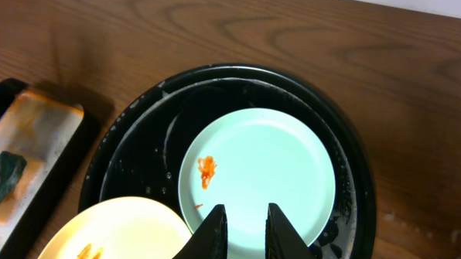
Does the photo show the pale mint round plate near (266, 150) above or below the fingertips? above
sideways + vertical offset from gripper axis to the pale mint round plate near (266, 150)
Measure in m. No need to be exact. 0.03 metres right and 0.08 metres down
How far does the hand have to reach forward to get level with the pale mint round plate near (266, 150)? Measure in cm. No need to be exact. roughly 21 centimetres
